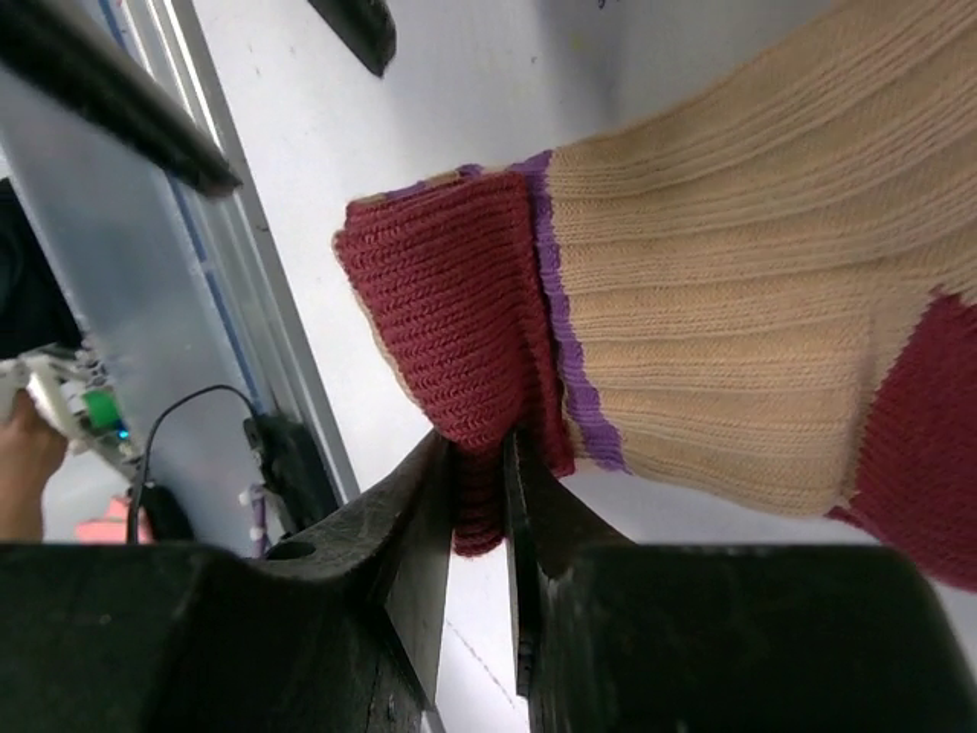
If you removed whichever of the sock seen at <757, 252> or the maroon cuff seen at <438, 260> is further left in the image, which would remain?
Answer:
the sock
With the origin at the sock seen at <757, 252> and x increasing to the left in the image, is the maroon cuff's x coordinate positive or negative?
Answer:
positive
